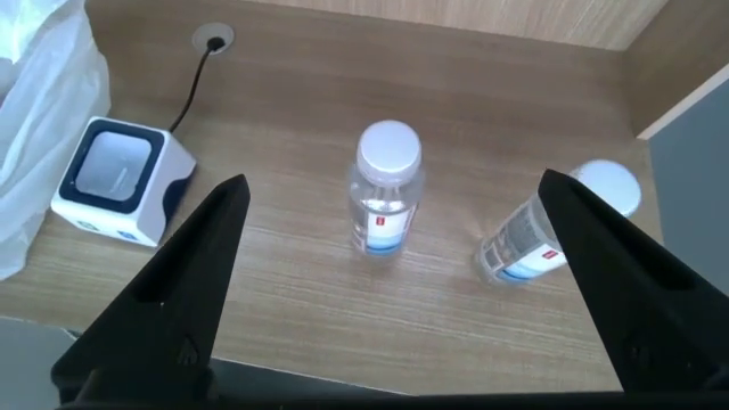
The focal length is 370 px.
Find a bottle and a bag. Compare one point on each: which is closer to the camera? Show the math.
Bottle: at (385, 171), depth ~ 24.9 cm
Bag: at (54, 72), depth ~ 39.3 cm
Depths: 24.9 < 39.3
Answer: bottle
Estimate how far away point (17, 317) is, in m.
0.365
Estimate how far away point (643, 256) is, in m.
0.085
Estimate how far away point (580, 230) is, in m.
0.099
